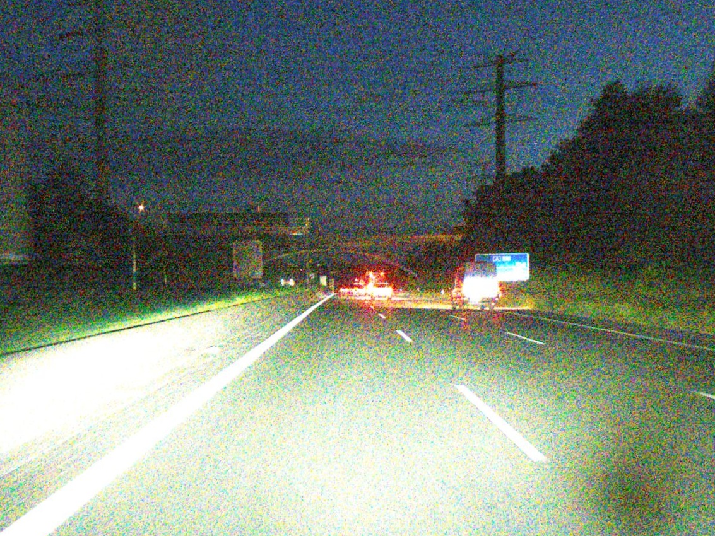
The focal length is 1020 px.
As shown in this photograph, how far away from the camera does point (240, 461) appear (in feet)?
28.6

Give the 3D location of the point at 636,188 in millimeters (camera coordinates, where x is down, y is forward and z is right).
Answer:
(-5251, 71068, 19484)

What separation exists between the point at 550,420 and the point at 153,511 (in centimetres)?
592

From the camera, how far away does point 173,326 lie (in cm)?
1871

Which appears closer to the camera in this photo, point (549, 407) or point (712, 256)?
point (549, 407)

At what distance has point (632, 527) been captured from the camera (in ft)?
21.2

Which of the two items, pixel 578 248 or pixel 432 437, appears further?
pixel 578 248

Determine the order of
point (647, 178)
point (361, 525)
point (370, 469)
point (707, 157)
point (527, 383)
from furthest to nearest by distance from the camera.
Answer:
point (647, 178)
point (707, 157)
point (527, 383)
point (370, 469)
point (361, 525)

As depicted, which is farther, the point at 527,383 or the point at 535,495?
the point at 527,383

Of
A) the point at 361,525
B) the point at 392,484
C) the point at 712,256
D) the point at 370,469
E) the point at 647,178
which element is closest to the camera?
the point at 361,525

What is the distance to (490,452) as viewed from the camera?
367 inches

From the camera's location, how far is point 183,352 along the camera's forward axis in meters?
19.2

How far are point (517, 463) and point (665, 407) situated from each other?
4966 mm

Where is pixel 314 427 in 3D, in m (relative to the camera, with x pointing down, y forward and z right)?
(1.61, 10.75, -0.46)

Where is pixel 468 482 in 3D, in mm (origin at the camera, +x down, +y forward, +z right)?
(1575, 7812, 856)

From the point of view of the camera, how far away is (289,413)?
464 inches

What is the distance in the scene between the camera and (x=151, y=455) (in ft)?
29.3

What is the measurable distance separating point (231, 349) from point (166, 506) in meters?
16.1

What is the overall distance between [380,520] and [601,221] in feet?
237

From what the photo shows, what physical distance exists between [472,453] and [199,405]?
4488 millimetres

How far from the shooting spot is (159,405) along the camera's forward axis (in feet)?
40.9

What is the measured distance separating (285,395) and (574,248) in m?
65.1

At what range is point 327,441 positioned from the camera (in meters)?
9.82
